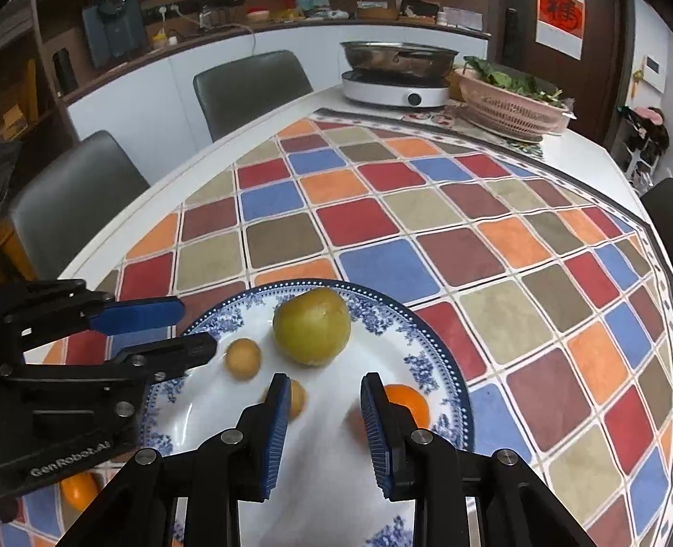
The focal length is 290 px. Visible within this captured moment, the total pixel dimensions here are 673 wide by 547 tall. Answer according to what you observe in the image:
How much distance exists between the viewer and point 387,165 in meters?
0.376

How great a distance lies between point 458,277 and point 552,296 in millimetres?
102

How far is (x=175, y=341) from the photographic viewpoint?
0.120m

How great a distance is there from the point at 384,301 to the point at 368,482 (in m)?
0.125

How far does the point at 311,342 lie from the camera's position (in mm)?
167

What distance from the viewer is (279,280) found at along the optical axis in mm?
249

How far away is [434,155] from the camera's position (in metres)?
0.399

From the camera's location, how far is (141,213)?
354mm

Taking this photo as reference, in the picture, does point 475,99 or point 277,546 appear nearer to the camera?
point 277,546

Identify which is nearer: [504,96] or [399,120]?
[504,96]

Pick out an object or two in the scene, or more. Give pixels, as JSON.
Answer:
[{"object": "orange", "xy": [409, 406]}]

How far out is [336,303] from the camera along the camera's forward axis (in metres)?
0.176

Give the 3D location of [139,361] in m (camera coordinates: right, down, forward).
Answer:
(-0.084, 0.035, 0.100)

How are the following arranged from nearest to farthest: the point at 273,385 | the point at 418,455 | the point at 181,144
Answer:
the point at 418,455 < the point at 273,385 < the point at 181,144

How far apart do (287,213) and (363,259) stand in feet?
0.350

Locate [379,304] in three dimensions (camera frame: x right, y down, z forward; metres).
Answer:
(0.032, 0.022, 0.210)

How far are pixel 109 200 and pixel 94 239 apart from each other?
0.370 m

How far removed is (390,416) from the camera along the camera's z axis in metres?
0.086
